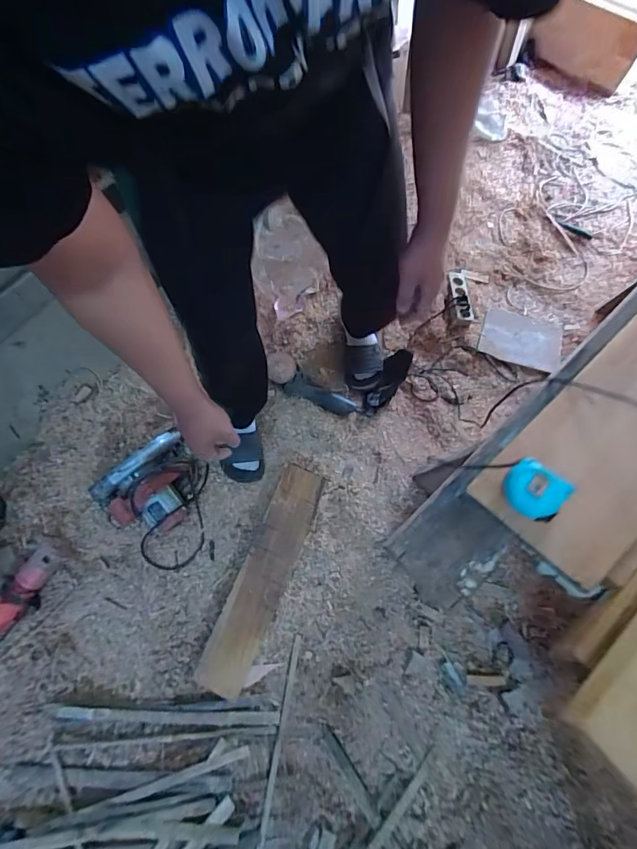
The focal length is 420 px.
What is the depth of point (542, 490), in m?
0.595
